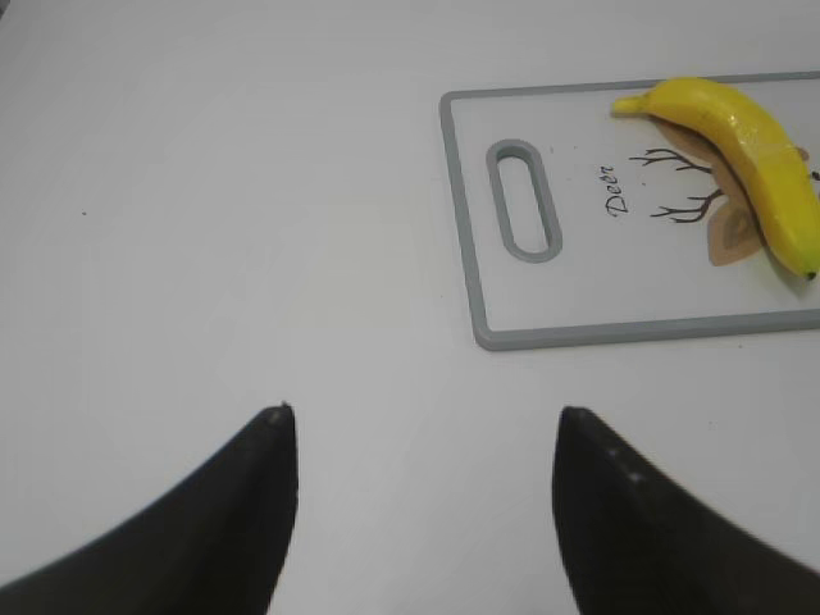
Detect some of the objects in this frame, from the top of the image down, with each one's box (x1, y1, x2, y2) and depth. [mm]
white cutting board: [441, 73, 820, 350]; 407 mm
yellow banana: [611, 78, 820, 279]; 410 mm

